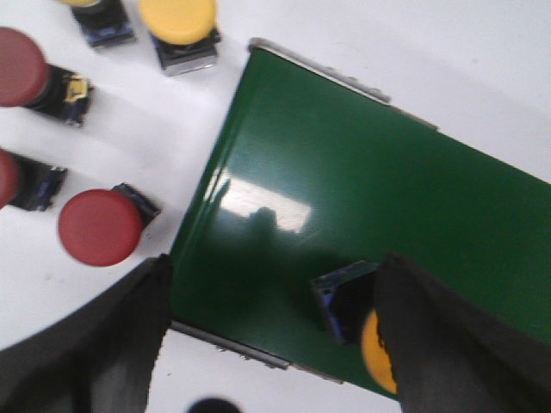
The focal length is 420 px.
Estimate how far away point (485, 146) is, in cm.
32.1
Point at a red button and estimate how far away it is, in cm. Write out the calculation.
Position in the image: (100, 225)
Endpoints: (61, 214), (139, 240)
Size in pixels = √((139 − 61)² + (240 − 214)²) = 82 px
Actual size ≈ 3.8 cm
Distance from the camera = focal length × actual size ÷ size in pixels = 420 × 3.8 ÷ 82 = 19.5 cm
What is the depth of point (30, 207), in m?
0.242
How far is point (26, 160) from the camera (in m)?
0.235
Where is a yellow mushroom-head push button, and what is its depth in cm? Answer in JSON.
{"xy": [181, 25], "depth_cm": 21.1}
